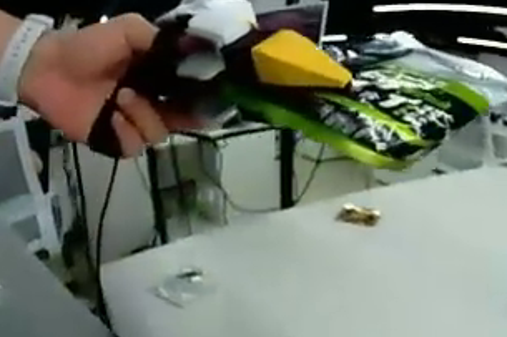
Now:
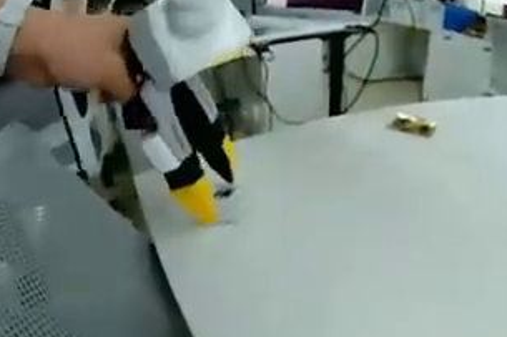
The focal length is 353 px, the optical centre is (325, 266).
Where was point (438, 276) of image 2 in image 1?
out of view
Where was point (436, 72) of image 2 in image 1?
hidden
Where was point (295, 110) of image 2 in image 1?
[248, 197]
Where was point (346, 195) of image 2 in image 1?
[298, 286]
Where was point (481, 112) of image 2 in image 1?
[425, 192]
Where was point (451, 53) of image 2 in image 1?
hidden
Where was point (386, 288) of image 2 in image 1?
out of view
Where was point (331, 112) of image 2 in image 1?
[283, 203]
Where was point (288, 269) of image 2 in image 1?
out of view
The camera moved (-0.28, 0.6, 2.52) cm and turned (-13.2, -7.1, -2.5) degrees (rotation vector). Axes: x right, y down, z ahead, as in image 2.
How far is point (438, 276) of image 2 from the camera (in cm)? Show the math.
Same point in image 1: out of view, so can't triangulate
Estimated depth ≈ 25.1 cm
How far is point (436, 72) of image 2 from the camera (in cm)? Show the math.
Same point in image 1: hidden, so can't triangulate
Estimated depth ≈ 247.0 cm
